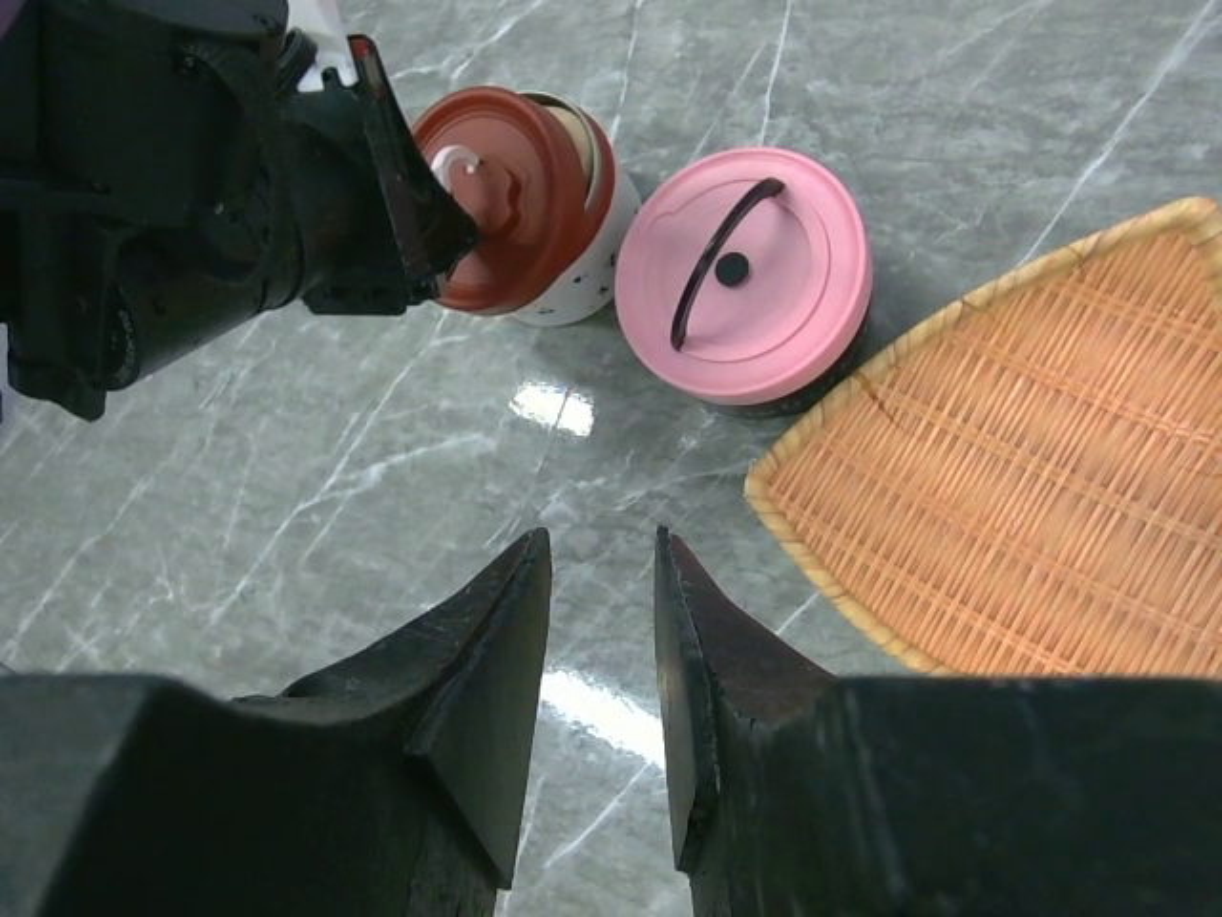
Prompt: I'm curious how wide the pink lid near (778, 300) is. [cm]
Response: About 12.2 cm.

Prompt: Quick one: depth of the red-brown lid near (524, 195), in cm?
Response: About 38.0 cm.

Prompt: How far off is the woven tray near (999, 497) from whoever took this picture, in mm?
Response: About 360 mm.

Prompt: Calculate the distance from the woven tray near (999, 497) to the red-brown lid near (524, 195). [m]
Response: About 0.278 m.

